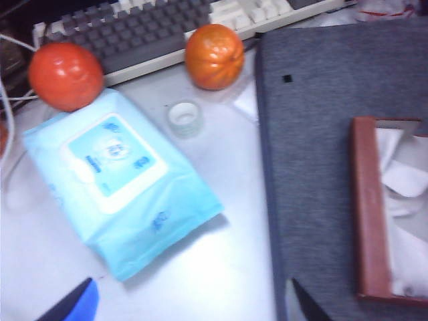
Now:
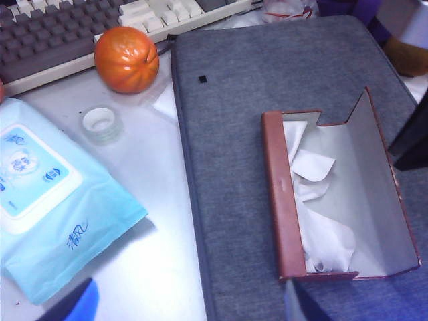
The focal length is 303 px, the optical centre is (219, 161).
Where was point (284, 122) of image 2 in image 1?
[377, 129]
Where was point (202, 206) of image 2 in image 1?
[279, 208]
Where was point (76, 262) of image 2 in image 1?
[157, 246]
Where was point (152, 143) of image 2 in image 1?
[230, 140]
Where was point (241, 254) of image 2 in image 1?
[317, 264]
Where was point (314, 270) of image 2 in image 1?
[402, 293]
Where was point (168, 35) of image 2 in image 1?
[255, 33]
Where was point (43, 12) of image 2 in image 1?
[141, 9]
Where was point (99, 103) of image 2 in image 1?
[184, 98]
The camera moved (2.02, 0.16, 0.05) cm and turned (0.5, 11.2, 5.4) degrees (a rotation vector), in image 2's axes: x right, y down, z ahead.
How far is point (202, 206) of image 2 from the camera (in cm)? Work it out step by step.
In image 1: (279, 208)
Lens distortion: small
Without the rotation = (279, 208) rotated by (-0.5, -11.2, -5.4) degrees = (223, 207)
Parallax in x = 223 - 202 = 21 px
Pixels from centre = 223 - 219 = 4 px
Depth = (focal length × move right - pixels from centre × move ahead) / parallax = (303 × 2.02 - 4 × 0.05) / 21 = (612.06 - 0.2) / 21 = 611.86 / 21 = 29.1 cm
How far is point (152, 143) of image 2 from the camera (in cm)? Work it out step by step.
In image 1: (230, 140)
Lens distortion: small
Without the rotation = (230, 140) rotated by (-0.5, -11.2, -5.4) degrees = (169, 144)
Parallax in x = 169 - 152 = 17 px
Pixels from centre = 169 - 219 = -50 px
Depth = (focal length × move right - pixels from centre × move ahead) / parallax = (303 × 2.02 - (-50) × 0.05) / 17 = (612.06 - (-2.5)) / 17 = 614.56 / 17 = 36.2 cm
